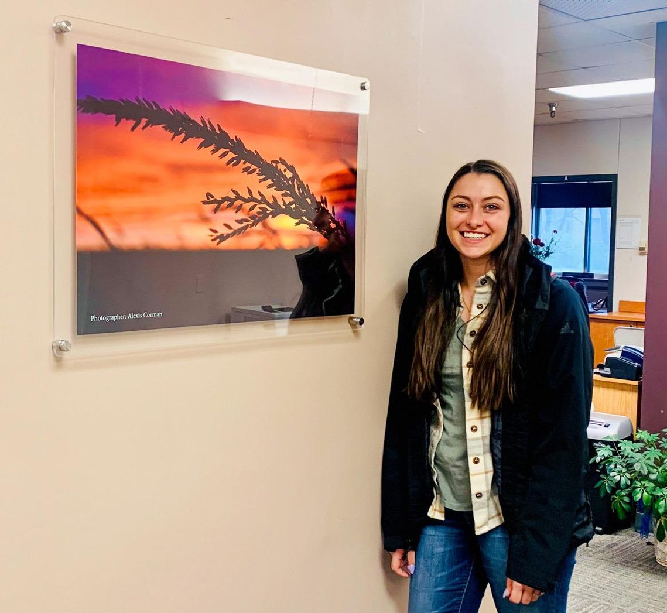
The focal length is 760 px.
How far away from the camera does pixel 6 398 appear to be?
1.14 metres

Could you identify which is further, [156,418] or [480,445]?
[480,445]

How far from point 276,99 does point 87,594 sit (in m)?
0.96

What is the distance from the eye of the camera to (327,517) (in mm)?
1687

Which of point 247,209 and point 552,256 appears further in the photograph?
point 552,256

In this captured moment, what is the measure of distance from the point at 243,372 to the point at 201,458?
7.2 inches

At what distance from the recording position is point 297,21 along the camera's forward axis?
1531 millimetres

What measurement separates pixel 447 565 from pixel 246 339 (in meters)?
0.71

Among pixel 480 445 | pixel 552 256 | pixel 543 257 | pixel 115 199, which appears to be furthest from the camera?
pixel 552 256

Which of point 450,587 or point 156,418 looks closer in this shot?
point 156,418

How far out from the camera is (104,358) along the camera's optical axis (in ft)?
4.16

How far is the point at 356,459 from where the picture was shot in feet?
5.72

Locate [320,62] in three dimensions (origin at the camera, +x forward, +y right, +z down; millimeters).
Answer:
(1582, -28, -511)

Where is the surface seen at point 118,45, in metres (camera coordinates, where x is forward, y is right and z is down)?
(1.24, -0.35, -0.43)

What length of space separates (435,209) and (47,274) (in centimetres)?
102

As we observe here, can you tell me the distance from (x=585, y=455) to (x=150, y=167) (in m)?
1.04

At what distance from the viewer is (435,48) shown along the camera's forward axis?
1.85 m

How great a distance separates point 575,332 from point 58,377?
39.3 inches

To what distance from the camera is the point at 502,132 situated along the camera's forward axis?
80.8 inches

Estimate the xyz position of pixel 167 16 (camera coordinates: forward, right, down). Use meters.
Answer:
(1.32, -0.29, -0.51)

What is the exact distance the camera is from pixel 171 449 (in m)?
1.37

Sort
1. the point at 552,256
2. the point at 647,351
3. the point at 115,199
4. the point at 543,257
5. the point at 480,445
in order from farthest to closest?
the point at 552,256 > the point at 543,257 > the point at 647,351 > the point at 480,445 > the point at 115,199

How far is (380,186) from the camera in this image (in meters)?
1.74
